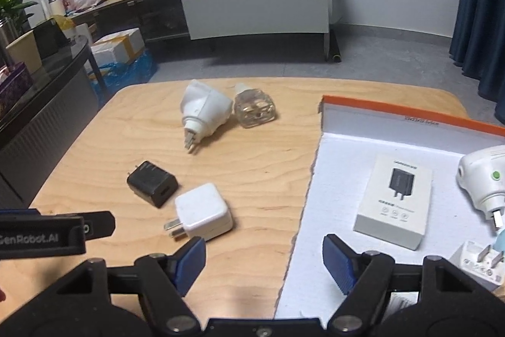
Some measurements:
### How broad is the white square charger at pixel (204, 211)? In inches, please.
Approx. 2.2 inches

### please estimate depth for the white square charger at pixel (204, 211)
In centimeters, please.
Approx. 22.8 centimeters

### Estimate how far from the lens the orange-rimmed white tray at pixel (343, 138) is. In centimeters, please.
Approx. 30.7 centimeters

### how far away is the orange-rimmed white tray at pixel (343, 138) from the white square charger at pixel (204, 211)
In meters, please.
Approx. 0.172 meters

